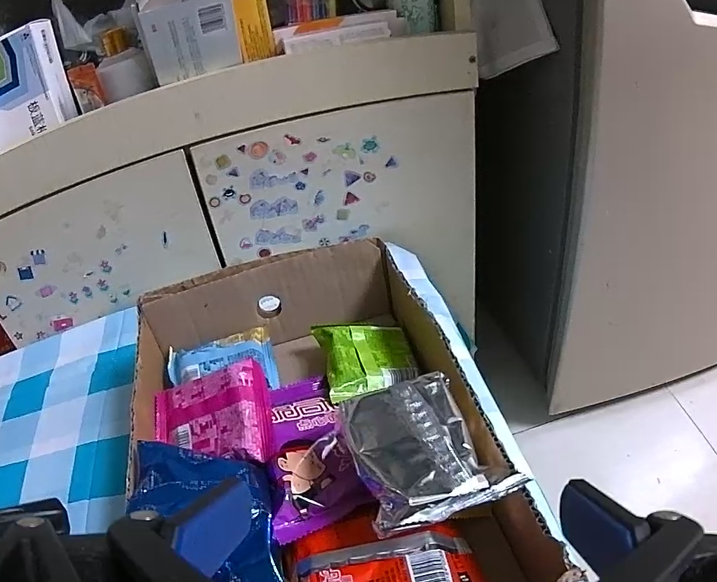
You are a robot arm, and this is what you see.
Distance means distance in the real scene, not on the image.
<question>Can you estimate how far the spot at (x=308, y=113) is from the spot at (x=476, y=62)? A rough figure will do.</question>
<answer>158 millimetres</answer>
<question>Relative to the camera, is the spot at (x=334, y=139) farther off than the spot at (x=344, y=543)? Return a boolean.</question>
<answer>True</answer>
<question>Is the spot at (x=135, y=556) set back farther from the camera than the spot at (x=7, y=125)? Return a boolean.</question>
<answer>False</answer>
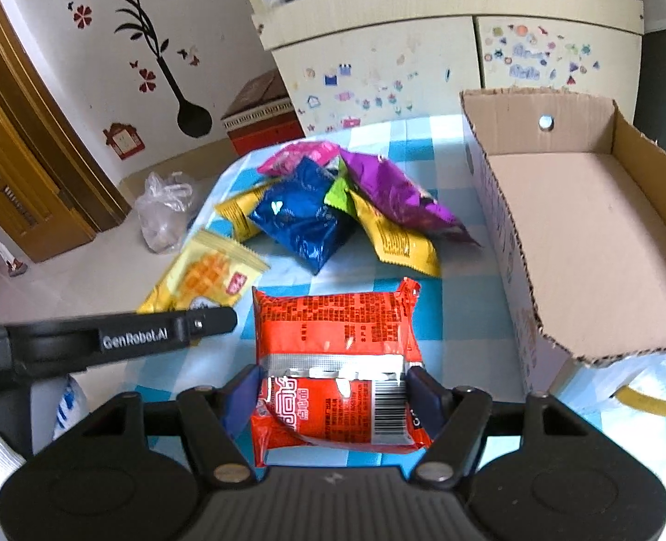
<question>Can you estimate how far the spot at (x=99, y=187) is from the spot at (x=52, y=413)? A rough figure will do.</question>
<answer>1270 millimetres</answer>
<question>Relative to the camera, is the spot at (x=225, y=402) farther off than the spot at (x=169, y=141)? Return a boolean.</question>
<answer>False</answer>
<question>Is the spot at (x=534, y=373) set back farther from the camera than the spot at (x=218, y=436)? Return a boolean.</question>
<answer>True</answer>
